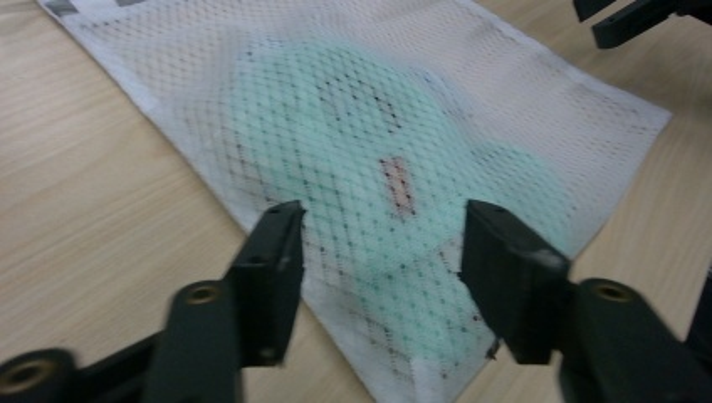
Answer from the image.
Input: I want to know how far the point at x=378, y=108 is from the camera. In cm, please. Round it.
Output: 22 centimetres
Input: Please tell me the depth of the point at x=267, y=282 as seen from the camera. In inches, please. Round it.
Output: 3 inches
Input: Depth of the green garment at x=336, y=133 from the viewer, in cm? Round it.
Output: 20 centimetres
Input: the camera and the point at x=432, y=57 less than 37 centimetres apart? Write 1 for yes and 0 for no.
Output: 1
